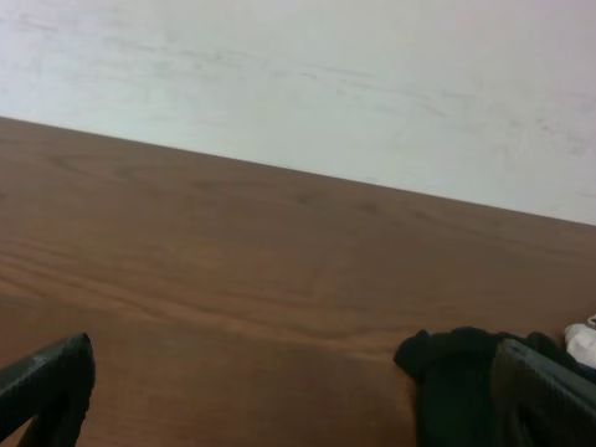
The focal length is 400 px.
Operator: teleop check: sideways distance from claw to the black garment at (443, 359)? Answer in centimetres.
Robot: Right by 10.9 centimeters
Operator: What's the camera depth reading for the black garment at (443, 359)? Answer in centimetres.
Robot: About 29.3 centimeters
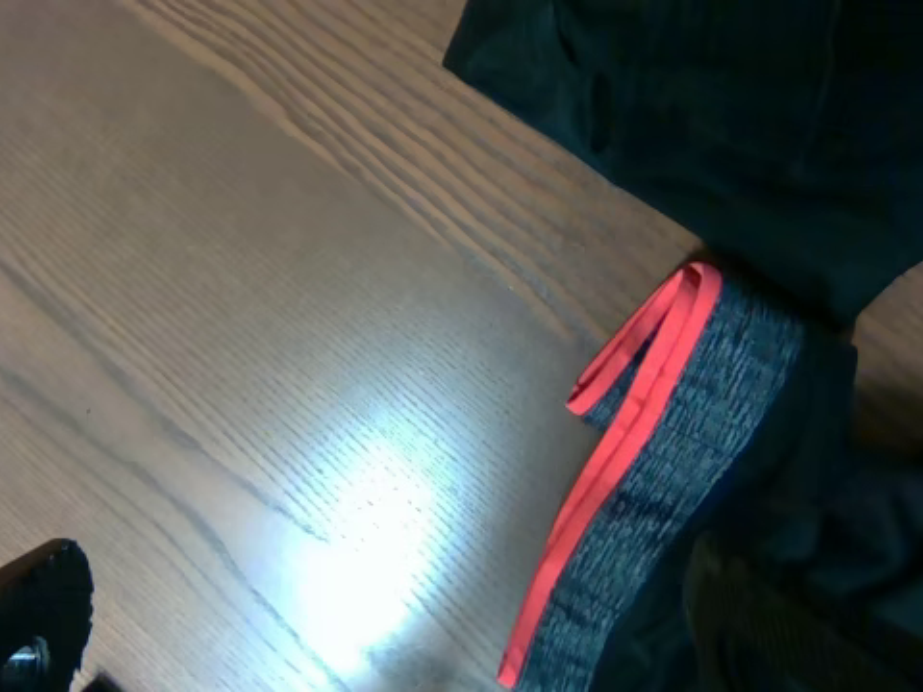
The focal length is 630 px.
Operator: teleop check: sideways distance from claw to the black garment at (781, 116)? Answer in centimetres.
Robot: Right by 14.6 centimeters
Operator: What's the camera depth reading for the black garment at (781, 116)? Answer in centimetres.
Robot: About 22.1 centimeters
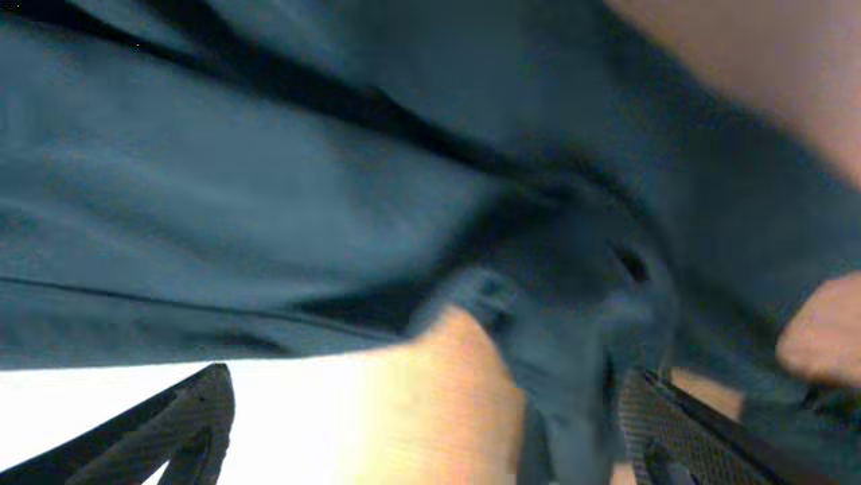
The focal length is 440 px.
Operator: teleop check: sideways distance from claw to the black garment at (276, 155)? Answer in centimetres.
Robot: Left by 5.7 centimeters
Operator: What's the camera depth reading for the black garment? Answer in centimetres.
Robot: About 16.5 centimeters
